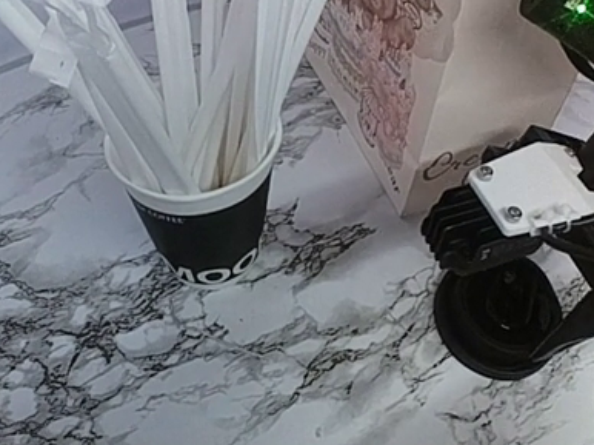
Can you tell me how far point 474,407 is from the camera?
0.281 m

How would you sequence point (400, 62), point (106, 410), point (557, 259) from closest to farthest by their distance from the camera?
point (106, 410) < point (400, 62) < point (557, 259)

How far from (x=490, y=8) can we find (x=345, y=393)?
219mm

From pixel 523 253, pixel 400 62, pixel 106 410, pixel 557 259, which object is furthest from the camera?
pixel 557 259

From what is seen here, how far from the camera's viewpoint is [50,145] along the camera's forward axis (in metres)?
0.390

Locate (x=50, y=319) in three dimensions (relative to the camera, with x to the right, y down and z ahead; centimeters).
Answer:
(-15.8, 6.0, 30.3)

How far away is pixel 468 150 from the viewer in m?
0.316

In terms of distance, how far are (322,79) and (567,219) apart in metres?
0.283

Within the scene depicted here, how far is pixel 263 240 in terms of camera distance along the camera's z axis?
0.345 meters

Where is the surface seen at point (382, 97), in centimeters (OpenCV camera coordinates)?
(5.5, -8.2, 33.2)

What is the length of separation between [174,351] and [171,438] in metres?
0.052

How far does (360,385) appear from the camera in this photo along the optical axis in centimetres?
28.8

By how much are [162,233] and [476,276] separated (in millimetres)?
191

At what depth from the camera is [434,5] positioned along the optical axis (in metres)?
0.238

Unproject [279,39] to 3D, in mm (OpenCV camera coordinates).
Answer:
(-7, -69, 188)

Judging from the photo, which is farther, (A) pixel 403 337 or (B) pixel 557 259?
(B) pixel 557 259

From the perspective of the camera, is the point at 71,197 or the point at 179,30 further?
the point at 71,197

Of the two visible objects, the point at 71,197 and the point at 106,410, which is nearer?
the point at 106,410

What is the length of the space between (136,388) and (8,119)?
28.1cm

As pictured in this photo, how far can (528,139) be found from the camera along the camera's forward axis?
0.256 metres

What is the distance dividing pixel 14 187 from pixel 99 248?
0.335 ft

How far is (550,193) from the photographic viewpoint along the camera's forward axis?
0.701 feet

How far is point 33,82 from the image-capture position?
44.0cm
